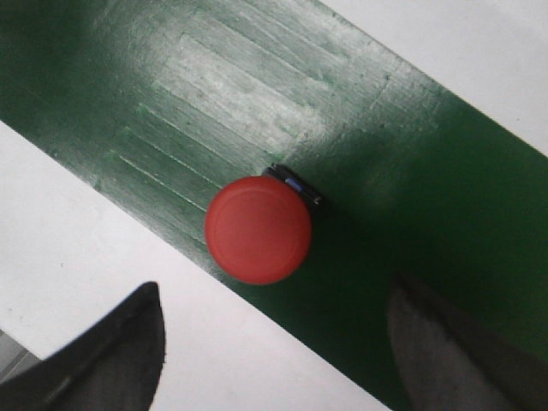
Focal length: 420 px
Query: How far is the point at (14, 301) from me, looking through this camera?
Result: 32.1 centimetres.
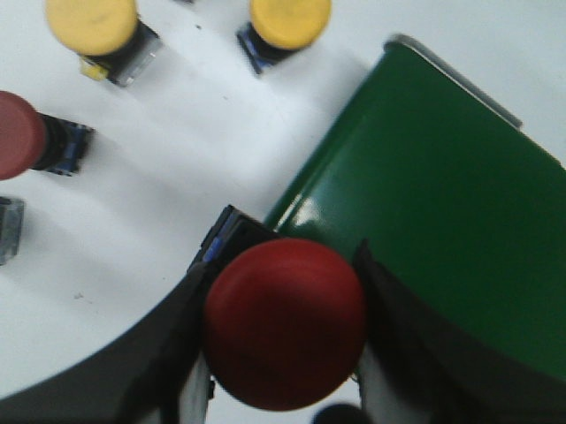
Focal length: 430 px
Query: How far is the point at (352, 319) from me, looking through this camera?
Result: 10.4 centimetres.
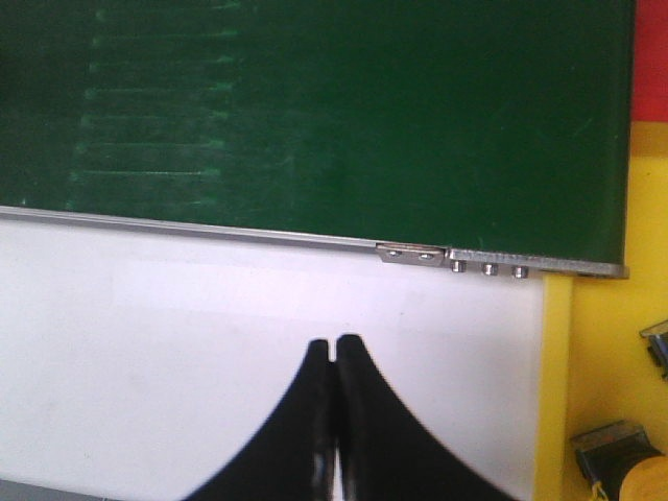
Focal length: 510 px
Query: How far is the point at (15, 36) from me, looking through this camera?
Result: 28.9 centimetres.
